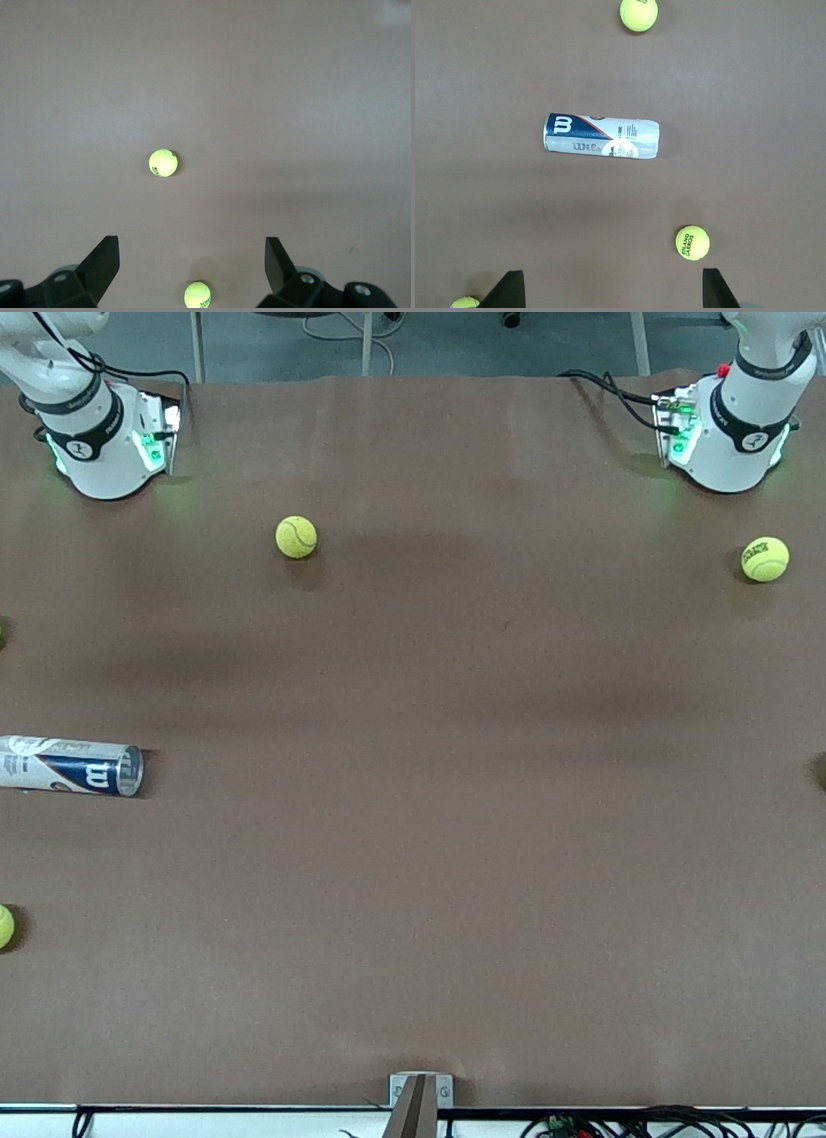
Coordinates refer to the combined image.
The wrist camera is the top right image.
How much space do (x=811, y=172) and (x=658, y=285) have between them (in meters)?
0.409

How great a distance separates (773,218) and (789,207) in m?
0.041

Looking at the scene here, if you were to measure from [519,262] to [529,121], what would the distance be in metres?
0.317

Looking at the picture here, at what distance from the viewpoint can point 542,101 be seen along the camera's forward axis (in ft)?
2.049

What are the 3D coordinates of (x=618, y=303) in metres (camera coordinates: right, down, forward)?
(-0.005, 0.341, 0.676)

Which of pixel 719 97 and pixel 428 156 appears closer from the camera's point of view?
pixel 719 97

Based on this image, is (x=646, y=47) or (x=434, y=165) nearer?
(x=646, y=47)

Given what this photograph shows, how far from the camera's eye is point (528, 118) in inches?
24.83

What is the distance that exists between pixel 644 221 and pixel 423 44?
572 mm

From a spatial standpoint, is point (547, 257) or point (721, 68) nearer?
point (721, 68)

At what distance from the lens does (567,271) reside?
26.43 inches

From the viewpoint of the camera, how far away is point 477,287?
688 millimetres

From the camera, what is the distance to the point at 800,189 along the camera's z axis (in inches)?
24.33

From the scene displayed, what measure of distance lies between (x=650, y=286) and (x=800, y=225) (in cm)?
35.3

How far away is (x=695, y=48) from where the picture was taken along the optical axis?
0.593 meters

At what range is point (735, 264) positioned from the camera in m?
0.648

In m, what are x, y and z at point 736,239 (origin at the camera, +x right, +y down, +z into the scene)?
(0.252, 0.187, 0.640)

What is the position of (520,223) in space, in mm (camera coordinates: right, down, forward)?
(-217, 151, 661)

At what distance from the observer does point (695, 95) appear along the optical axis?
0.605 m

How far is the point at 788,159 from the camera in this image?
0.611m

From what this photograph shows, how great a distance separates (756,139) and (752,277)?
1.016ft
